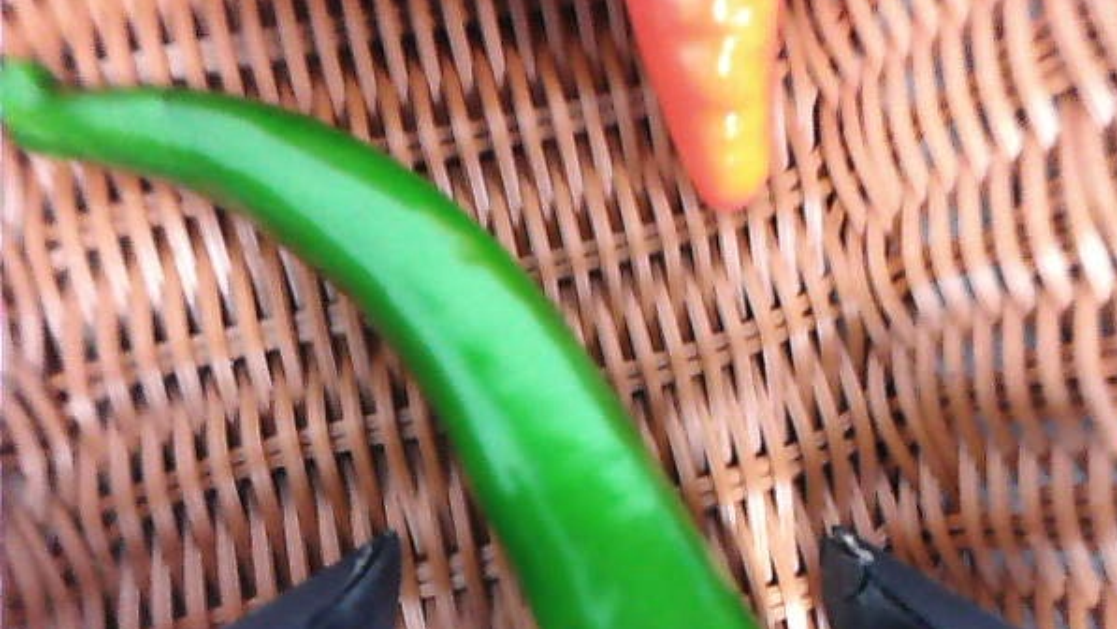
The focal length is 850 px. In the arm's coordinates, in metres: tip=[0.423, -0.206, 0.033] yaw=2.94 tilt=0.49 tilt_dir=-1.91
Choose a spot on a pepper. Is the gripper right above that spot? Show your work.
Pepper: pixel (545, 480)
Where the gripper would land: (612, 558)
Offset right in the image ≈ -0.010 m
Offset up in the image ≈ 0.011 m
Image right, in the arm's axes = (cos(yaw), sin(yaw)) = (cos(2.94), sin(2.94)) = (-0.980, 0.200)
Image up, in the arm's axes = (-sin(yaw), cos(yaw)) = (-0.200, -0.980)
Move = offset right * image right + offset up * image up = -0.010 * (-0.980, 0.200) + 0.011 * (-0.200, -0.980) = (0.008, -0.013) m
Target = tip + move = (0.423, -0.206) + (0.008, -0.013) = (0.431, -0.219) m
Length of the move = sqrt(0.008^2 + (-0.013)^2) = 0.015 m
Lined up (within 0.02 m)? 0.015 < 0.02, so yes
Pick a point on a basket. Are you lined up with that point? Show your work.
Basket: pixel (973, 311)
Where the gripper would land: (612, 558)
Offset right in the image ≈ 0.059 m
Offset up in the image ≈ 0.039 m
Image right, in the arm's axes = (cos(yaw), sin(yaw)) = (cos(2.94), sin(2.94)) = (-0.980, 0.200)
Image up, in the arm's axes = (-sin(yaw), cos(yaw)) = (-0.200, -0.980)
Move = offset right * image right + offset up * image up = 0.059 * (-0.980, 0.200) + 0.039 * (-0.200, -0.980) = (-0.066, -0.026) m
Target = tip + move = (0.423, -0.206) + (-0.066, -0.026) = (0.357, -0.232) m
Length of the move = sqrt((-0.066)^2 + (-0.026)^2) = 0.071 m
Lined up (within 0.02 m)? 0.071 >= 0.02, so no
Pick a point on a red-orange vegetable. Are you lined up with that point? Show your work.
Red-orange vegetable: pixel (710, 49)
Where the gripper would land: (612, 558)
Offset right in the image ≈ 0.014 m
Offset up in the image ≈ 0.076 m
Image right, in the arm's axes = (cos(yaw), sin(yaw)) = (cos(2.94), sin(2.94)) = (-0.980, 0.200)
Image up, in the arm's axes = (-sin(yaw), cos(yaw)) = (-0.200, -0.980)
Move = offset right * image right + offset up * image up = 0.014 * (-0.980, 0.200) + 0.076 * (-0.200, -0.980) = (-0.029, -0.072) m
Target = tip + move = (0.423, -0.206) + (-0.029, -0.072) = (0.394, -0.278) m
Length of the move = sqrt((-0.029)^2 + (-0.072)^2) = 0.078 m
Lined up (within 0.02 m)? 0.078 >= 0.02, so no
